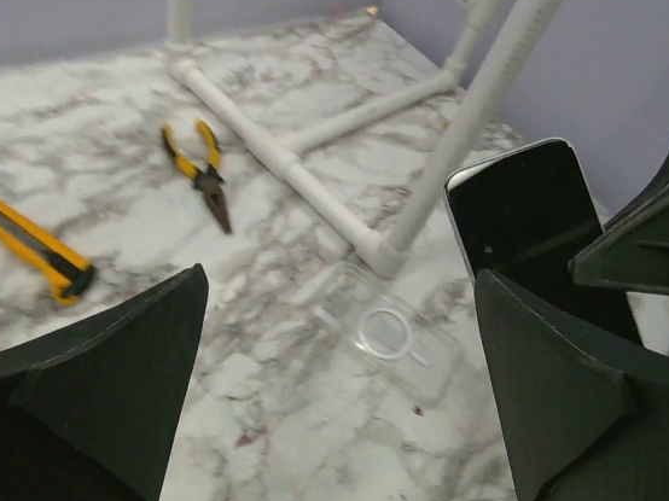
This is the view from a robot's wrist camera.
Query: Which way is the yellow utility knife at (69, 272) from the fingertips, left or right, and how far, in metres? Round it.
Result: left by 0.24
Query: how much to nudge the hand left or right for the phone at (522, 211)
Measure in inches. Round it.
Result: right by 3
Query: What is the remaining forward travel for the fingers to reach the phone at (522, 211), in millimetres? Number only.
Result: 73
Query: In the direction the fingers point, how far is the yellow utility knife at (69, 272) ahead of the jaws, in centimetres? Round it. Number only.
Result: 14
